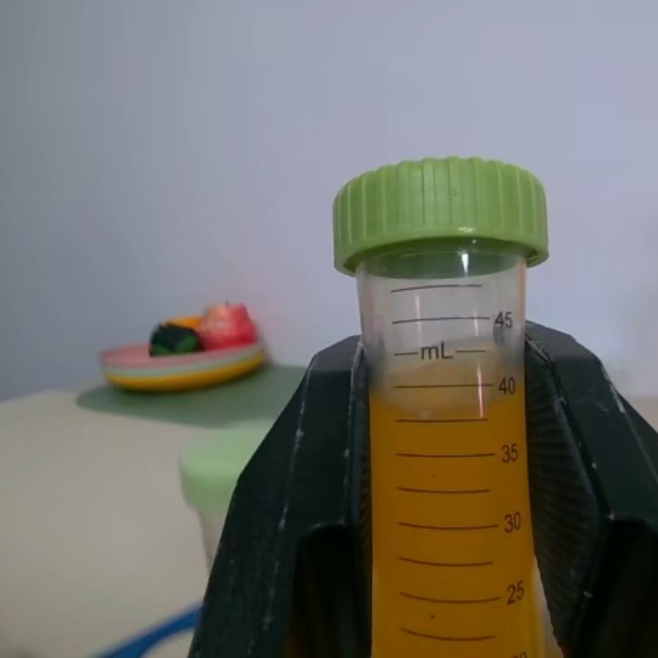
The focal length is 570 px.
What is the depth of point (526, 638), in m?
0.085
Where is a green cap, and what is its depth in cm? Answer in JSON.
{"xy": [433, 197], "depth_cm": 7.7}
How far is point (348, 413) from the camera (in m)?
0.073
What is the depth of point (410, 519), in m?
0.083
